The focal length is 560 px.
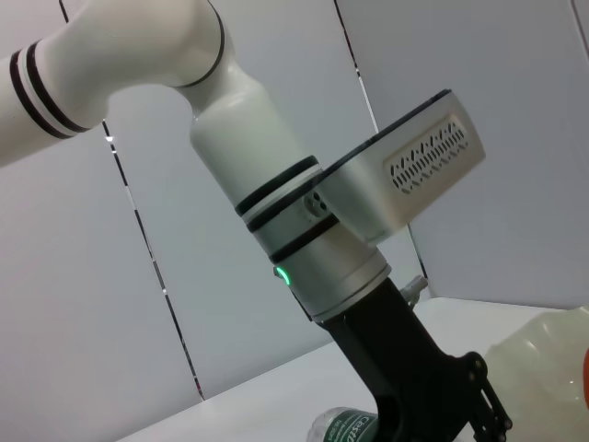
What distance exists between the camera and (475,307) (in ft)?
2.66

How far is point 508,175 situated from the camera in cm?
70.0

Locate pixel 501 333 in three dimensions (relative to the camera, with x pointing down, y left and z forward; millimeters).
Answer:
(134, -240, 673)

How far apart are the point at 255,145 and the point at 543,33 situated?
1.312 feet

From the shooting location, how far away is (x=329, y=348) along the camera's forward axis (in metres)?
0.85

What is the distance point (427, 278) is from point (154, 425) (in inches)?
19.13

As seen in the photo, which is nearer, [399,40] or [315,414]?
[315,414]

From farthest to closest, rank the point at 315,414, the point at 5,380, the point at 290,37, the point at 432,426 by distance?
the point at 290,37
the point at 5,380
the point at 315,414
the point at 432,426

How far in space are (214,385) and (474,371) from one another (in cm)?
56.1

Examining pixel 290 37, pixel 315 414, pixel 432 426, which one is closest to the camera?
pixel 432 426

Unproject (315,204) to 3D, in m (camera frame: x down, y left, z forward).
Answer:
(-0.010, -0.009, 0.334)

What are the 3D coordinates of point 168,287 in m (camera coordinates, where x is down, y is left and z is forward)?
(0.096, 0.194, 0.822)

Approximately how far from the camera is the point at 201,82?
0.35m

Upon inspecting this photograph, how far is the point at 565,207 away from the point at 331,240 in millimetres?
415

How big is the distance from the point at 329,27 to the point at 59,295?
1.897 feet

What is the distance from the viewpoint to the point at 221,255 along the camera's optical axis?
84.6cm

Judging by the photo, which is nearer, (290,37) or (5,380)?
(5,380)

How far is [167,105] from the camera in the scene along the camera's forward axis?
2.711 feet

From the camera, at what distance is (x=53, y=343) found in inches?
30.41

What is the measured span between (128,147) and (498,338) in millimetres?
560

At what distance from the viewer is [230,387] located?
84.2cm

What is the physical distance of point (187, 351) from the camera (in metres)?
0.83

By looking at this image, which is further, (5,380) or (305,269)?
(5,380)
